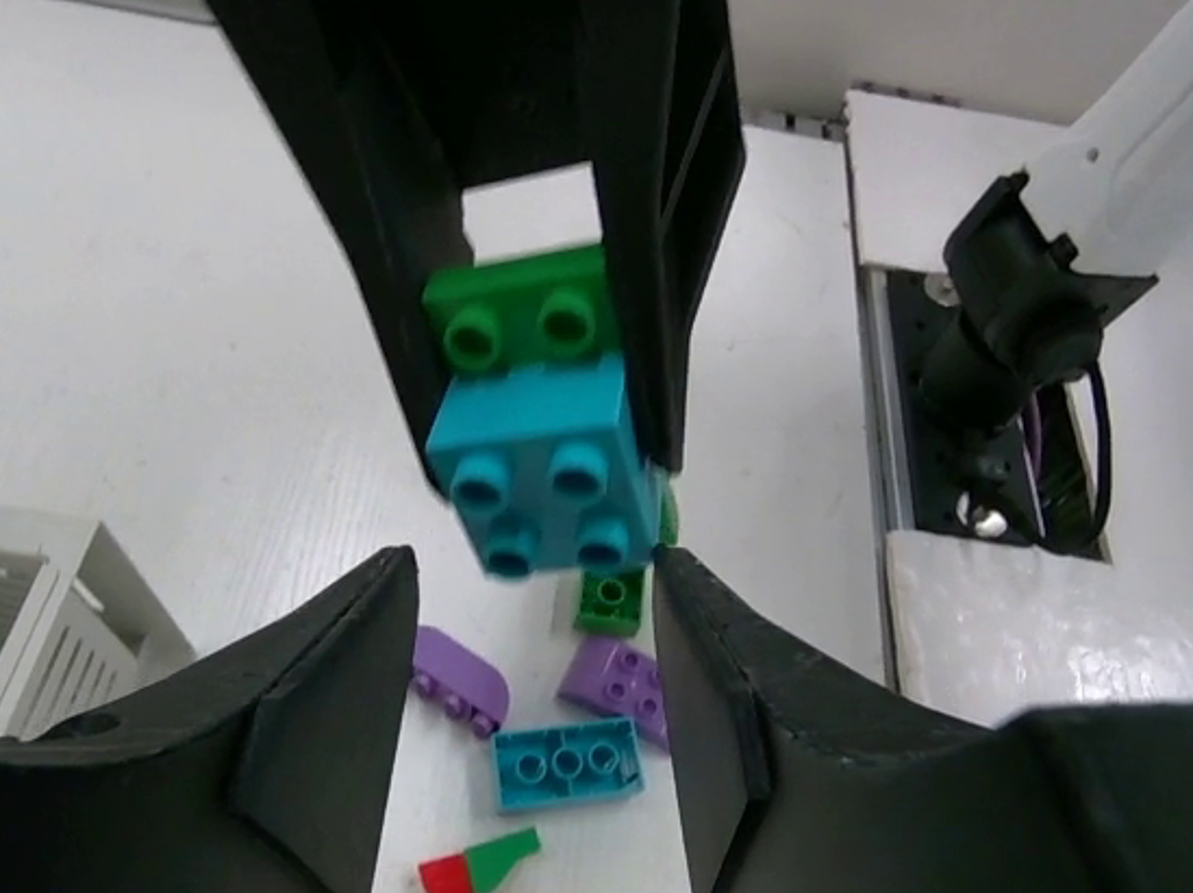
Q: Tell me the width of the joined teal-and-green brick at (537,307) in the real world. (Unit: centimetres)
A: 1.7
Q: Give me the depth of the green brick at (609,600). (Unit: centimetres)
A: 42.2
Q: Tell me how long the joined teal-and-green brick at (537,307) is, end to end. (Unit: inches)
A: 1.2
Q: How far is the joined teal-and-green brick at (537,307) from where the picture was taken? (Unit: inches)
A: 5.4
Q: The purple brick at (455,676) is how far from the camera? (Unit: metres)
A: 0.373
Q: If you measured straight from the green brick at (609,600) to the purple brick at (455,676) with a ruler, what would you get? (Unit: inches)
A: 3.5
